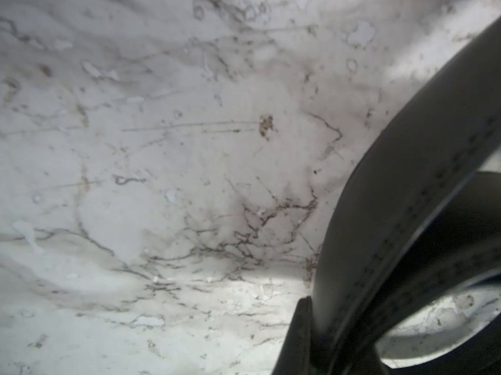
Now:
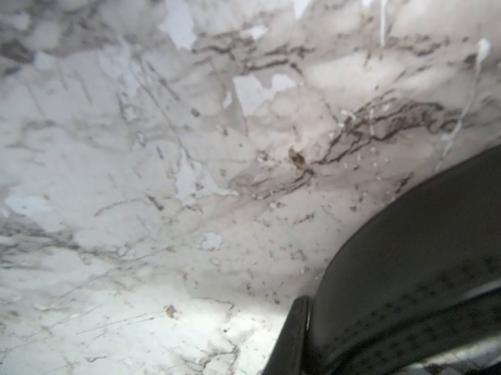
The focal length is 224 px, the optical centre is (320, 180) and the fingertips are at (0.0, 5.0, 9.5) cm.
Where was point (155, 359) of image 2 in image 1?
[209, 198]
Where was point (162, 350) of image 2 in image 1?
[225, 185]
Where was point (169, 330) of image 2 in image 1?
[250, 156]
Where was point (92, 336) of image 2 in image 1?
[144, 140]
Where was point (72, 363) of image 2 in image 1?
[89, 182]
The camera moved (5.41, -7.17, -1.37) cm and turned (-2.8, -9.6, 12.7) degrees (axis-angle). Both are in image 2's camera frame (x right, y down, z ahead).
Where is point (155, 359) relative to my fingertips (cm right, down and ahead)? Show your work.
Match in image 1: (209, 198)
Lens distortion: small
Corrected for the turn = (209, 198) rotated by (2.8, 9.6, -12.7) degrees = (258, 205)
Disparity in y = 205 − 359 = -154 px
Pixels from centre = 205 − 180 = 25 px
Depth = (focal length × move down − pixels from centre × move ahead) / disparity = (224 × (-7.17) − 25 × (-1.37)) / (-154) = (-1606.08 − (-34.25)) / (-154) = -1571.83 / (-154) = 10.2 cm
Right of the camera ≈ -7.6 cm
Down from the camera ≈ 7.6 cm
From the fingertips = (right, down, depth) − fingertips = (-7.6, 7.6, 10.2) − (0.0, 5.0, 9.5) = (-7.6, 2.6, 0.7) cm
Between the fingers? no
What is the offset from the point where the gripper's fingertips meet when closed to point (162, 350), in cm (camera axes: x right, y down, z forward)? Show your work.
Match in image 1: (225, 185)
Lens distortion: small
Corrected for the turn = (225, 185) rotated by (2.8, 9.6, -12.7) degrees = (269, 190)
Disparity in y = 190 − 350 = -160 px
Pixels from centre = 190 − 180 = 10 px
Depth = (focal length × move down − pixels from centre × move ahead) / disparity = (224 × (-7.17) − 10 × (-1.37)) / (-160) = (-1606.08 − (-13.7)) / (-160) = -1592.38 / (-160) = 10.0 cm
Right of the camera ≈ -7.1 cm
Down from the camera ≈ 7.1 cm
From the fingertips = (right, down, depth) − fingertips = (-7.1, 7.1, 10.0) − (0.0, 5.0, 9.5) = (-7.1, 2.1, 0.5) cm
Between the fingers? no
